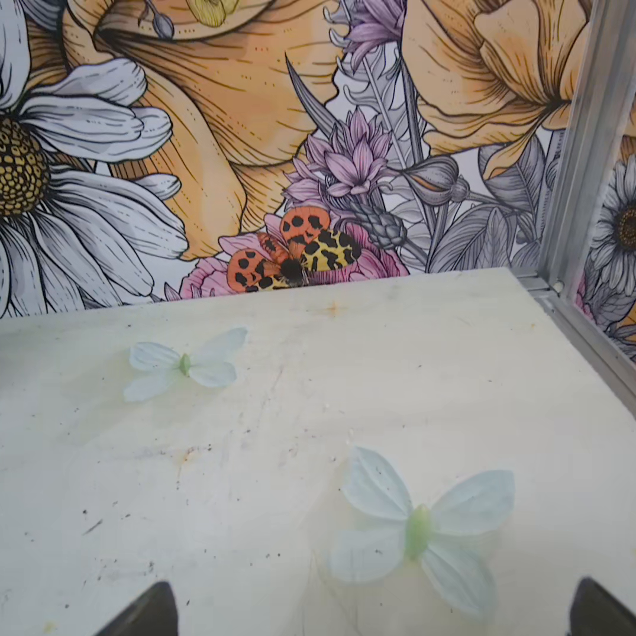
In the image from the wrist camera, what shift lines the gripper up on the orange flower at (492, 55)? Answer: 10.5 cm right; 16.7 cm up
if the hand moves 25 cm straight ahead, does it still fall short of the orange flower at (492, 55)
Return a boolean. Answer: true
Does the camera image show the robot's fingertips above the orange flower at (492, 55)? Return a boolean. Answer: false
